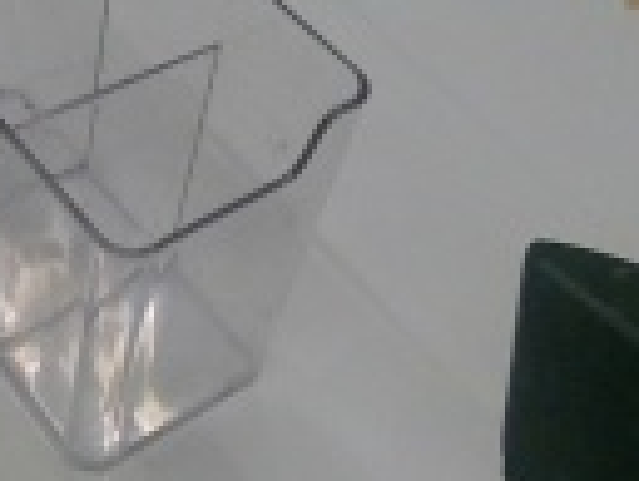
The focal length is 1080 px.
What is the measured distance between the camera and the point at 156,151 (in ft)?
0.824

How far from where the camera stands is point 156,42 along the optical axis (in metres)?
0.258

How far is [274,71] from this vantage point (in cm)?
23.3

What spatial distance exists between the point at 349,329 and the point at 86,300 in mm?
111

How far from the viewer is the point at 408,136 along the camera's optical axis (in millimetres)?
362

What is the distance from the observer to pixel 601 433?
9.1 centimetres

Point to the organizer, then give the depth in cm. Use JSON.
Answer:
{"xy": [86, 116], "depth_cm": 22.8}

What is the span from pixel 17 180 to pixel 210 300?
0.048 m

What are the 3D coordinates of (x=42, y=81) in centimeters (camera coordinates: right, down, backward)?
(-7.3, -4.2, -27.5)

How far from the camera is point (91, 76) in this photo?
0.920ft

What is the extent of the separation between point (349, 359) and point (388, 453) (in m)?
0.029

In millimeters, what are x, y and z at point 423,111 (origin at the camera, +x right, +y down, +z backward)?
(32, -43, -372)

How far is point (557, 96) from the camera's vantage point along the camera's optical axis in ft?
1.289

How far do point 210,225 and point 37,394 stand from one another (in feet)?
0.266

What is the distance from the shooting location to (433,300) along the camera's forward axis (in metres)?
0.321
